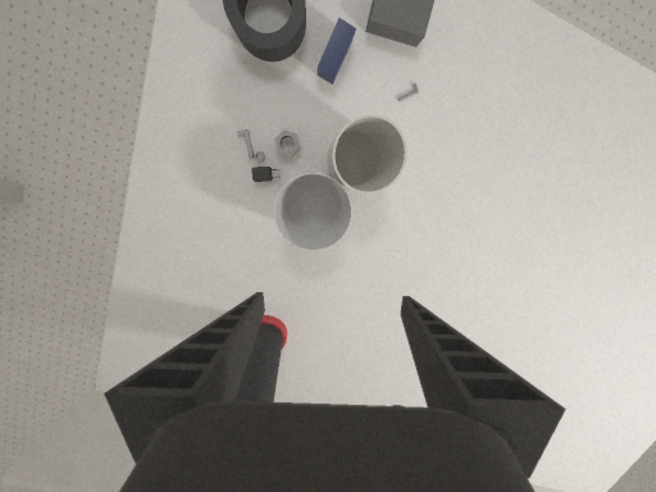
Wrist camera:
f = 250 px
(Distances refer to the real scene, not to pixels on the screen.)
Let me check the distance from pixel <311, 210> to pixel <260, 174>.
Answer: ~11.0 centimeters.
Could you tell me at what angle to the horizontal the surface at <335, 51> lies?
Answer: ~0°.
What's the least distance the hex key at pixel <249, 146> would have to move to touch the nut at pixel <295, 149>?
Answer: ~4.2 centimeters.
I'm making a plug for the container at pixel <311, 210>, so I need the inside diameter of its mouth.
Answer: ~11.2 centimeters.
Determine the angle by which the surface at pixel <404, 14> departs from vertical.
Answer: ~90°.
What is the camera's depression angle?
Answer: ~73°.
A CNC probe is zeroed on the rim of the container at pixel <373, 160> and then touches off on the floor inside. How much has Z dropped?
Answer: ~12.8 centimeters.
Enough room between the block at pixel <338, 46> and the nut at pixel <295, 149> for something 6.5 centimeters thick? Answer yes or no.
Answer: Yes.
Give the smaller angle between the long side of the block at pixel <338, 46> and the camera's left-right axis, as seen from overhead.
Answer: ~63°.
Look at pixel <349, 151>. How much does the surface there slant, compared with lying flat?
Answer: ~0°.
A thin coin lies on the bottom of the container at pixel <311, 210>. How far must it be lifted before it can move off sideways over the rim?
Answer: ~10.7 centimeters.
